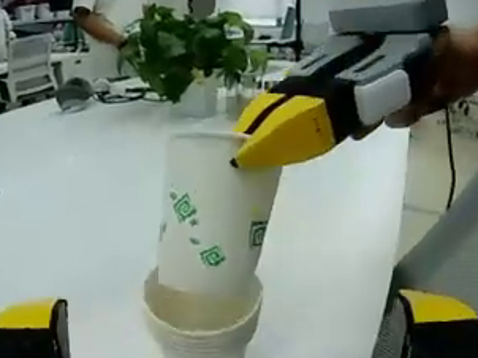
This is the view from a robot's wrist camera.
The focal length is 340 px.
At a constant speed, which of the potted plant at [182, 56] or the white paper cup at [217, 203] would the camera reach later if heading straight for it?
The potted plant.
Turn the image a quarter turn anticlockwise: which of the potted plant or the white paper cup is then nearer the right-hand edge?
The white paper cup.
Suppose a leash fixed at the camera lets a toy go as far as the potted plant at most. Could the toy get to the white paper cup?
Yes.
